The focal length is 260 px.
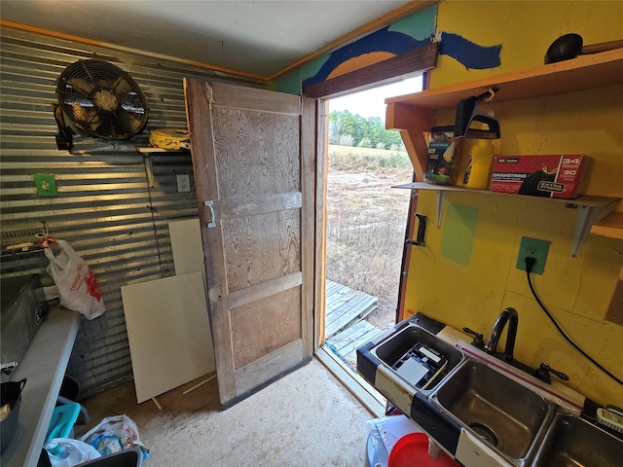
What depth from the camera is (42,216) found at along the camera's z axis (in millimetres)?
1580

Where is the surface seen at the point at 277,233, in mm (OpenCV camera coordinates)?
(-233, -3, 1786)

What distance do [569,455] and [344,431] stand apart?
1.18 meters

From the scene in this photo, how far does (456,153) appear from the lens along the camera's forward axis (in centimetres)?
108

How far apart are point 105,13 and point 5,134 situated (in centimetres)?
90

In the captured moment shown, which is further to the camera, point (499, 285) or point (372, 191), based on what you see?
point (372, 191)

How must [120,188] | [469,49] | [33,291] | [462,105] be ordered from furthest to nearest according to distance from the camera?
[120,188]
[33,291]
[469,49]
[462,105]

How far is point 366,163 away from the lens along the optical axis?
2.68 meters

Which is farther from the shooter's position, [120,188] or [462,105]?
[120,188]

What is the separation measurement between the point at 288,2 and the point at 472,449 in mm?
1784

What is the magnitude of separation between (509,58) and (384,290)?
8.04 feet

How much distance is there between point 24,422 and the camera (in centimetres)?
93

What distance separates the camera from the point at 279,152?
5.49 feet

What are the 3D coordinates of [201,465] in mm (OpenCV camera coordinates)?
(-629, 1322, 1465)

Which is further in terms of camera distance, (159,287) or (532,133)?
(159,287)

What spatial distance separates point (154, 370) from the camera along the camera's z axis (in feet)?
6.28

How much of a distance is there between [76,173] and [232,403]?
1.84 m

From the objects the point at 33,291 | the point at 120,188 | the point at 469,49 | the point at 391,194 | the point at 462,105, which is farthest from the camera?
the point at 391,194

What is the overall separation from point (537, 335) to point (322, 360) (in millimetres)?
1602

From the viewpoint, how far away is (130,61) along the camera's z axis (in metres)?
1.68

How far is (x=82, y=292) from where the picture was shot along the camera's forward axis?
163 centimetres

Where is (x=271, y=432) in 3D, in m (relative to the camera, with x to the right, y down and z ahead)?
(-0.26, 1.27, 1.64)

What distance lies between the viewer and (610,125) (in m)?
0.78
